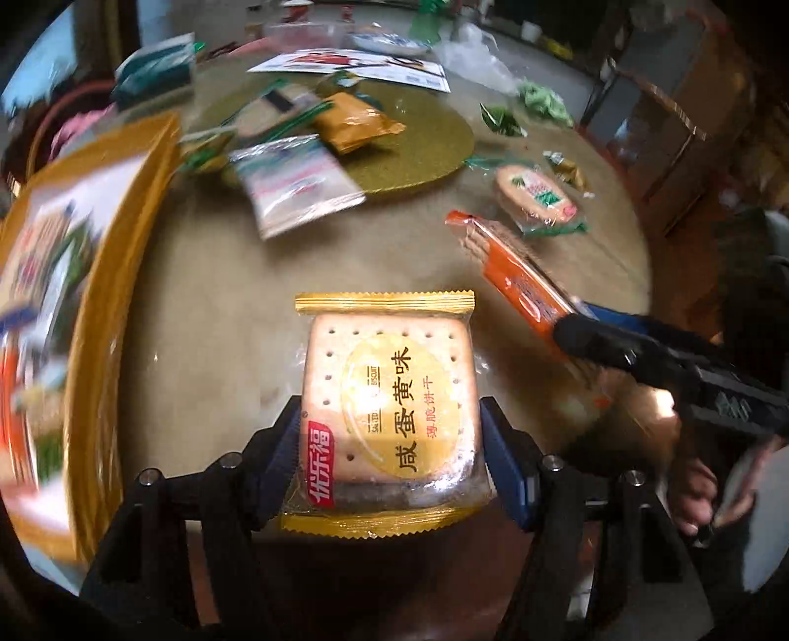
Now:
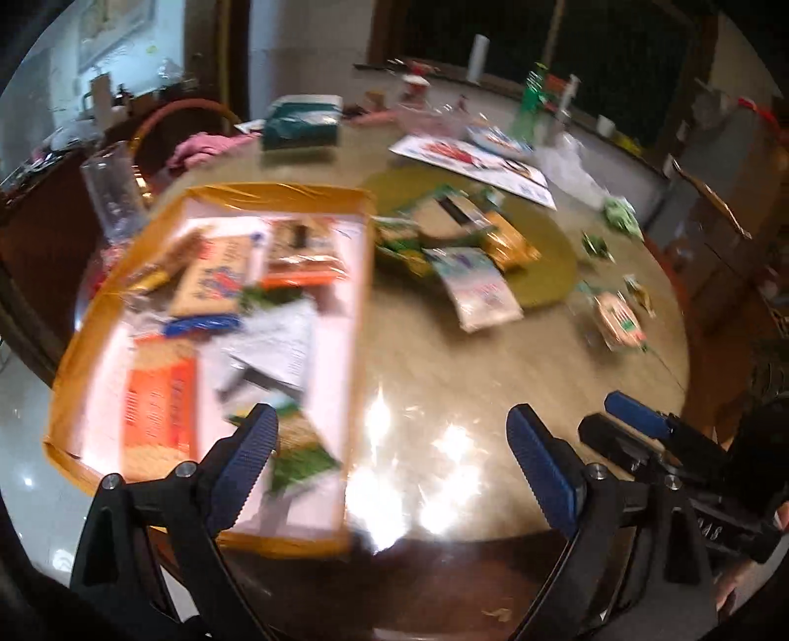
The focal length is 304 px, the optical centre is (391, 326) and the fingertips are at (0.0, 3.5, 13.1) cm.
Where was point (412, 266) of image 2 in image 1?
[223, 177]
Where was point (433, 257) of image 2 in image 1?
[243, 157]
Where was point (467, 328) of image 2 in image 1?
[264, 232]
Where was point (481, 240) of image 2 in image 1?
[313, 124]
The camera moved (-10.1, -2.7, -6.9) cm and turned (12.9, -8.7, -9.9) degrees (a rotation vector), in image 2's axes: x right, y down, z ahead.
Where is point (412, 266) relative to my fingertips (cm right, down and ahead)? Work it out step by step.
Match in image 1: (223, 177)
Lens distortion: too large to triangulate
Estimated depth ≈ 30.4 cm
Right of the camera = (x - centre x) · depth / focal length = (412 - 391) · 30.4 / 304 = 2.1 cm
Down from the camera = (y - centre y) · depth / focal length = (266 - 326) · 30.4 / 304 = -6.0 cm
Offset = (right, down, depth) - fingertips = (2.1, -6.0, 30.4) - (0.0, 3.5, 13.1) = (2.1, -9.5, 17.3) cm
Would closing now pinch that exact spot? no
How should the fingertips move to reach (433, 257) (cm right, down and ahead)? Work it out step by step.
Match in image 1: (243, 157)
Lens distortion: too large to triangulate
Estimated depth ≈ 27.9 cm
Right of the camera ≈ 4.0 cm
Down from the camera ≈ -6.5 cm
Offset = (right, down, depth) - fingertips = (4.0, -6.5, 27.9) - (0.0, 3.5, 13.1) = (4.0, -10.0, 14.8) cm
Would closing now pinch that exact spot? no
